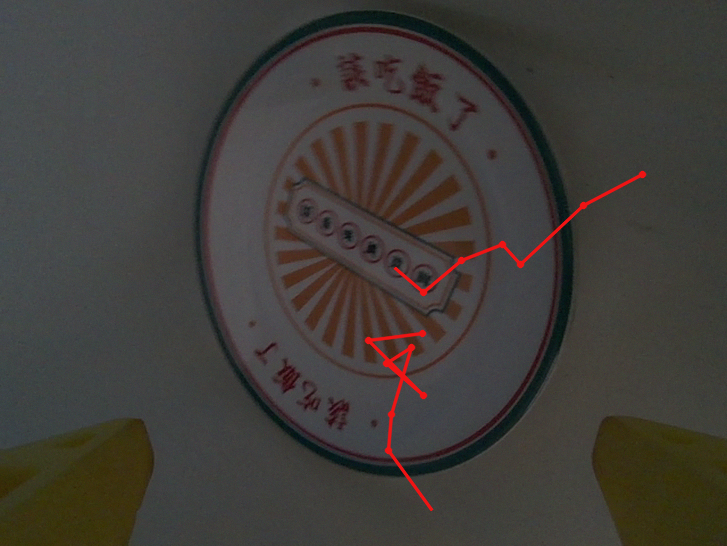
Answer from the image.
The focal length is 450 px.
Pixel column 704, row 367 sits 13.8 cm from the camera.
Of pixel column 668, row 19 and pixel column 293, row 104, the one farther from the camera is pixel column 293, row 104.
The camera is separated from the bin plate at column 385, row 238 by 18.0 cm.
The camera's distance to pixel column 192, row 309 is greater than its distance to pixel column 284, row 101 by 10.5 cm.
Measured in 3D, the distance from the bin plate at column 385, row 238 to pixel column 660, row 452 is 12.2 cm.
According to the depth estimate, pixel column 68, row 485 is 7.0 cm from the camera.
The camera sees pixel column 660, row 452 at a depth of 7.4 cm.
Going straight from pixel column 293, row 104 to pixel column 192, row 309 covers 16.7 cm.
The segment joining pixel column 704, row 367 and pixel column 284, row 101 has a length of 18.4 cm.
